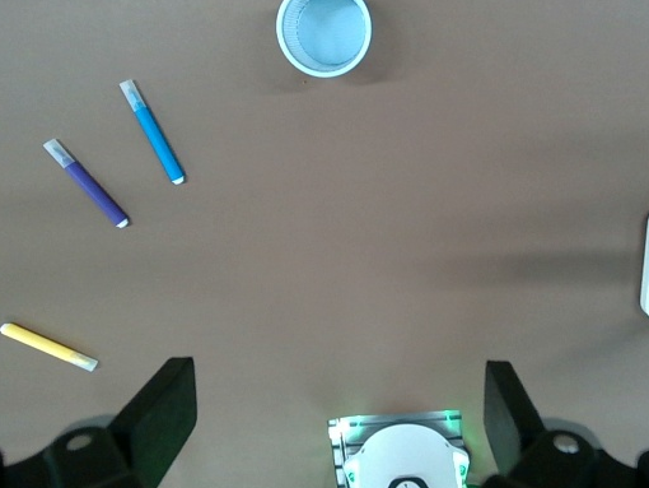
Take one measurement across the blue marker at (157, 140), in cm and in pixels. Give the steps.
True size ~ 13.4 cm
Endpoints: (125, 80), (180, 182)
Size in the image = sqrt((180 - 125)**2 + (182 - 80)**2) = 116 px
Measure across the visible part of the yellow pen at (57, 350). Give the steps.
True size ~ 13.2 cm
Endpoints: (2, 326), (94, 366)
Size in the image = sqrt((94 - 2)**2 + (366 - 326)**2) = 100 px
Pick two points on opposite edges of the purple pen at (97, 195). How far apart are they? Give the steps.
True size ~ 13.4 cm
Endpoints: (48, 141), (125, 225)
Size in the image = sqrt((125 - 48)**2 + (225 - 141)**2) = 114 px
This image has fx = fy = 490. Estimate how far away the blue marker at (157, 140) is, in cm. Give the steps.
Depth = focal length * true size / size in the image = 490 * 13.4 / 116 = 56.6 cm
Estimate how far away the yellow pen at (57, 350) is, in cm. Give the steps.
Depth = focal length * true size / size in the image = 490 * 13.2 / 100 = 64.7 cm
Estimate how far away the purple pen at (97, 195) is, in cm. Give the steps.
Depth = focal length * true size / size in the image = 490 * 13.4 / 114 = 57.6 cm
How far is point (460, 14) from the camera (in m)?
0.552
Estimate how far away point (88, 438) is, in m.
0.108
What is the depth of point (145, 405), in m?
0.121
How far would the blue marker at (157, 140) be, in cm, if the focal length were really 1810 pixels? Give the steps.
Depth = focal length * true size / size in the image = 1810 * 13.4 / 116 = 209.1 cm
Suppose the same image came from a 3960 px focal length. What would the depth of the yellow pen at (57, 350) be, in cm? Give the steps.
Depth = focal length * true size / size in the image = 3960 * 13.2 / 100 = 522.7 cm
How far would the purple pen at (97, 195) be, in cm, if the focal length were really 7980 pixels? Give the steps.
Depth = focal length * true size / size in the image = 7980 * 13.4 / 114 = 938.0 cm
